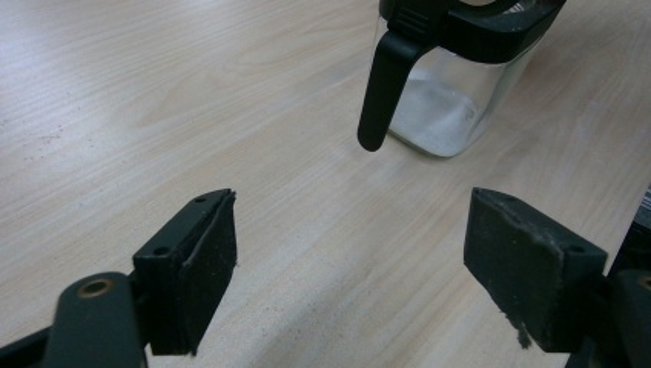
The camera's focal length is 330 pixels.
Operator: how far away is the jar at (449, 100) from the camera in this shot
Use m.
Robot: The camera sees the jar at (449, 100) at a depth of 0.178 meters.
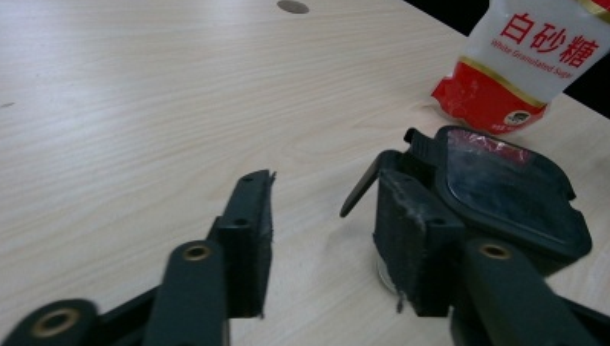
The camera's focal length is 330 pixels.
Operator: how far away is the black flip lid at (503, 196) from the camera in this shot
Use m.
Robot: The camera sees the black flip lid at (503, 196) at a depth of 0.164 meters.
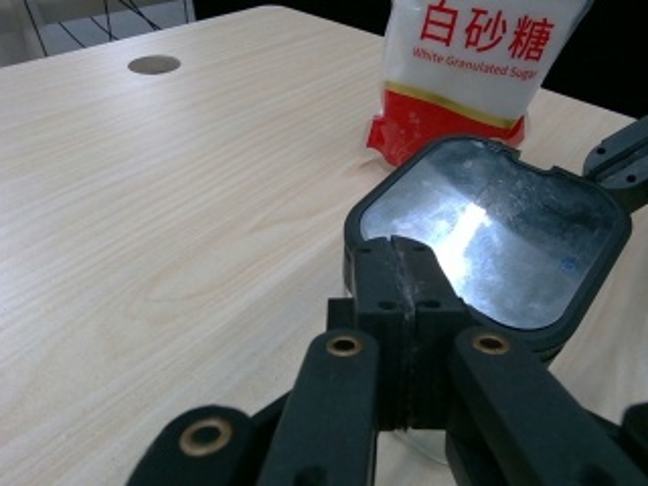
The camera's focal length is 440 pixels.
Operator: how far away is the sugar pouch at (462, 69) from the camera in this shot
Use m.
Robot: The camera sees the sugar pouch at (462, 69) at a depth of 0.246 meters.
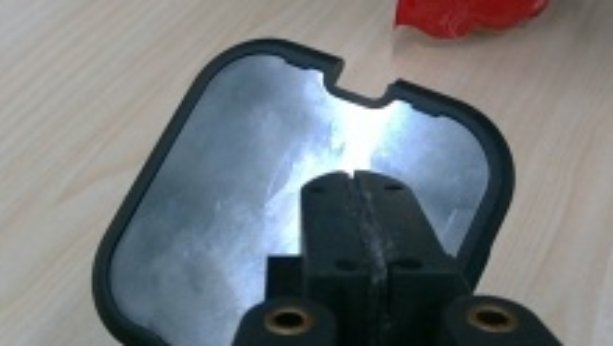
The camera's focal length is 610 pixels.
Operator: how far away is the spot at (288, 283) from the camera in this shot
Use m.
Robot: The camera sees the spot at (288, 283) at a depth of 0.094 meters.
